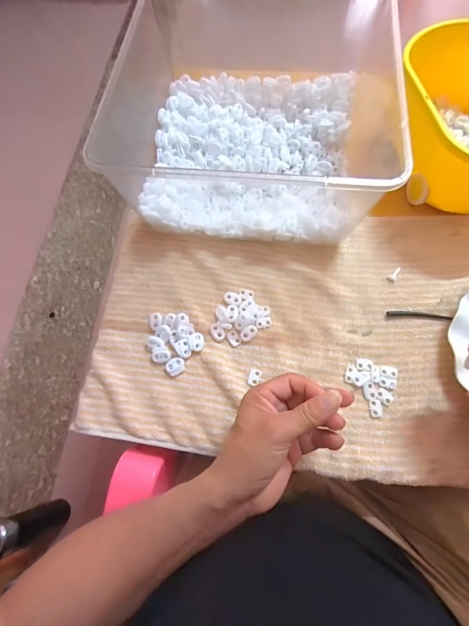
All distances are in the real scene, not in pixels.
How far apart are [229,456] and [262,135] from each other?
418 mm

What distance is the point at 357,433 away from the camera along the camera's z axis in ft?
1.115

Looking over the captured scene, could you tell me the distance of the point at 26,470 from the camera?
2.566 ft

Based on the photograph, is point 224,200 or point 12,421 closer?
point 224,200

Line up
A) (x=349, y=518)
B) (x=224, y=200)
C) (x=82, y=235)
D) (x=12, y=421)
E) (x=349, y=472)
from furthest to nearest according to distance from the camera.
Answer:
1. (x=82, y=235)
2. (x=12, y=421)
3. (x=224, y=200)
4. (x=349, y=518)
5. (x=349, y=472)

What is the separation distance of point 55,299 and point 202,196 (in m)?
0.754

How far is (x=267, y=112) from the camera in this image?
47.4 centimetres

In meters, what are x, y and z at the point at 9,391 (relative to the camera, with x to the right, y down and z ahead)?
(-0.624, 0.218, 0.880)

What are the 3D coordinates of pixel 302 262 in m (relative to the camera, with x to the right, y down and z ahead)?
(0.089, -0.065, 0.414)

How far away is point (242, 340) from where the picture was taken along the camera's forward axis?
1.241 feet

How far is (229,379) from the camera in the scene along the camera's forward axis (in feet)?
1.187

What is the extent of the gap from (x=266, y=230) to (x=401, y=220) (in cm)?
18.2

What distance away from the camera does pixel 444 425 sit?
33.5 cm

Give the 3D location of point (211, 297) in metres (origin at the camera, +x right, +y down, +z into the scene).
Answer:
(-0.029, -0.019, 0.401)

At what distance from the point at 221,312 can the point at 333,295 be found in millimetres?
140

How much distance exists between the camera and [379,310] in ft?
1.262

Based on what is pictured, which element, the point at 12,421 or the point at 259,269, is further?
the point at 12,421

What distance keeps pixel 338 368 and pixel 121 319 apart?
0.875 ft

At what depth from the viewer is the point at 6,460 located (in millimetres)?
813

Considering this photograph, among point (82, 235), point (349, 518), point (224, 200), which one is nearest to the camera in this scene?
point (349, 518)

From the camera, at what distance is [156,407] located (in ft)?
1.176

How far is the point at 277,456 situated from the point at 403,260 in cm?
29.5

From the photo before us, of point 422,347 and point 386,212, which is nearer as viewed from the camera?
point 422,347
